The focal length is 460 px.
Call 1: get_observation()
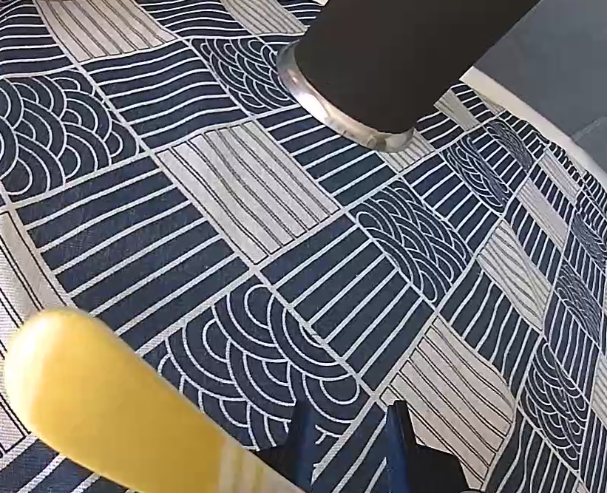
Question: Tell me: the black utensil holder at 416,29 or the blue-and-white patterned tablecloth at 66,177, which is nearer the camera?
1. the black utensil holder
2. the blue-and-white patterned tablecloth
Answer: 2

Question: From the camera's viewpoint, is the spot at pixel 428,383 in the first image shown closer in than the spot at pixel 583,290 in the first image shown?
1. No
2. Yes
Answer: 2

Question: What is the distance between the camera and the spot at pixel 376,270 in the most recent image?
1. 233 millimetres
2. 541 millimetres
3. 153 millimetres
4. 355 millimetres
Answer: 1

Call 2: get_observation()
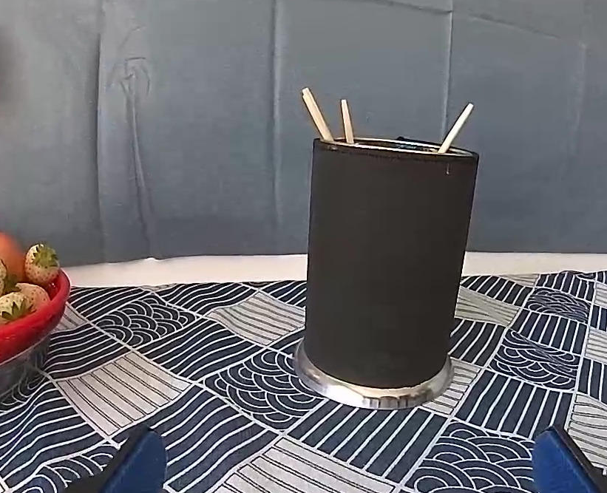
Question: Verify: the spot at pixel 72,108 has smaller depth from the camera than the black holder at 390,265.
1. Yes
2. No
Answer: 2

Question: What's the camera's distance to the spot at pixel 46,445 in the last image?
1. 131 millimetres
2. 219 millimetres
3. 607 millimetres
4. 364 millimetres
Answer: 2

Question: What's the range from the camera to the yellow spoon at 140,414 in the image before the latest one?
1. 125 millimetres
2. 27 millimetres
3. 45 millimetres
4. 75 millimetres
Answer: 3

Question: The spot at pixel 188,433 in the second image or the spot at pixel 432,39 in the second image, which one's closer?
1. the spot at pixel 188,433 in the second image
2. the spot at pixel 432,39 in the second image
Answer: 1

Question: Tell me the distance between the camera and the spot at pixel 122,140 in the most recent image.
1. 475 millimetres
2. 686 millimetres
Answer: 1

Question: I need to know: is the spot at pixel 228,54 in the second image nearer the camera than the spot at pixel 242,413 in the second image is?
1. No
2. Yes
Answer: 1

